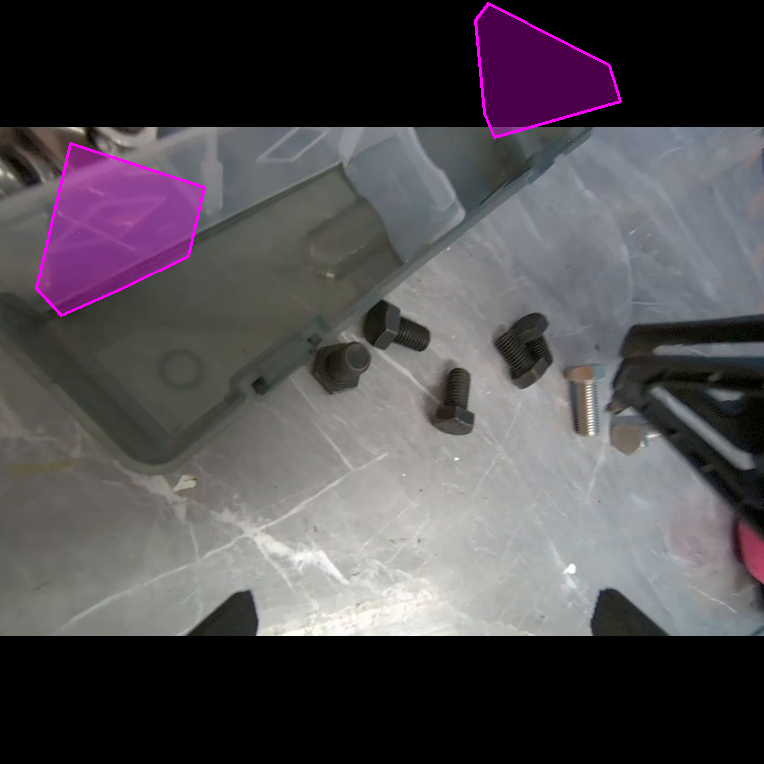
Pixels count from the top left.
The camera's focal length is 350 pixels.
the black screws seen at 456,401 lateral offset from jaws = 1.9 cm to the right.
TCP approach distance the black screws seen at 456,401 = 11.9 cm.
